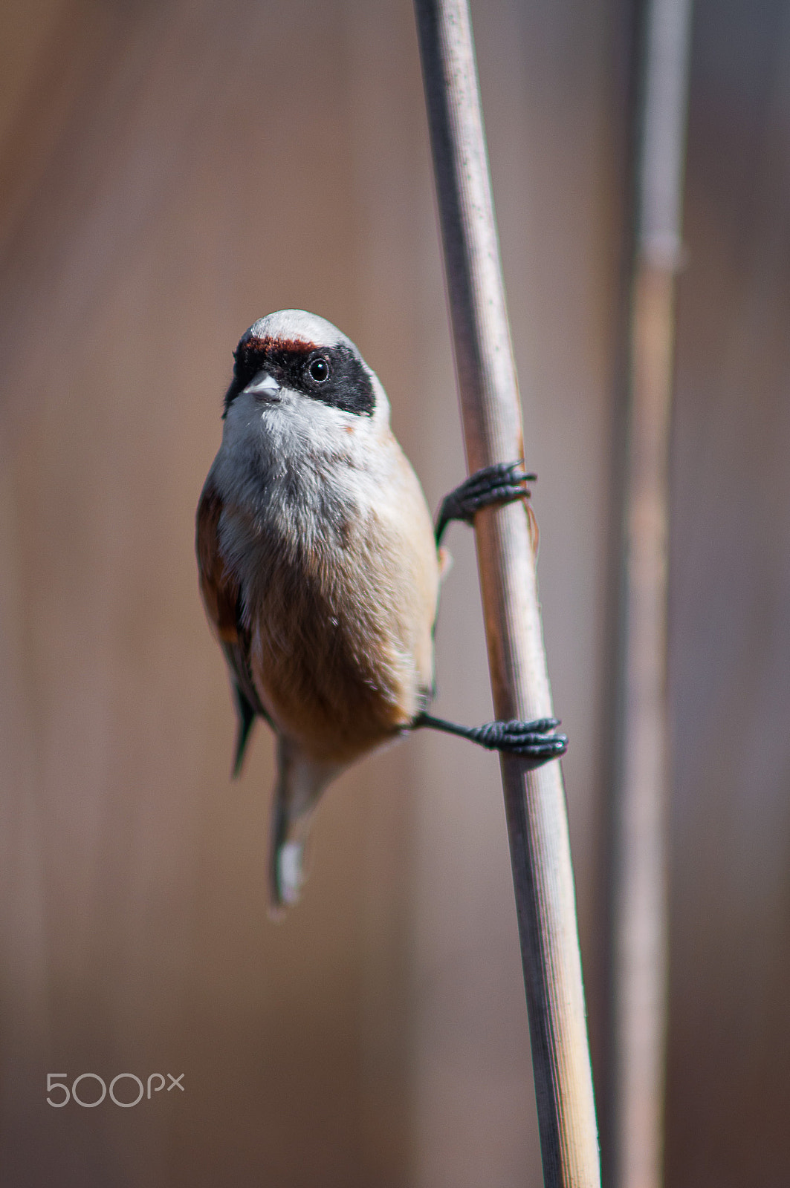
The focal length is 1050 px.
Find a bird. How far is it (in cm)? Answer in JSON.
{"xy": [328, 570], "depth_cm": 14.6}
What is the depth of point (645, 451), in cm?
18.5
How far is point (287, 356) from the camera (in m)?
0.140
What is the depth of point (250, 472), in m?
0.146
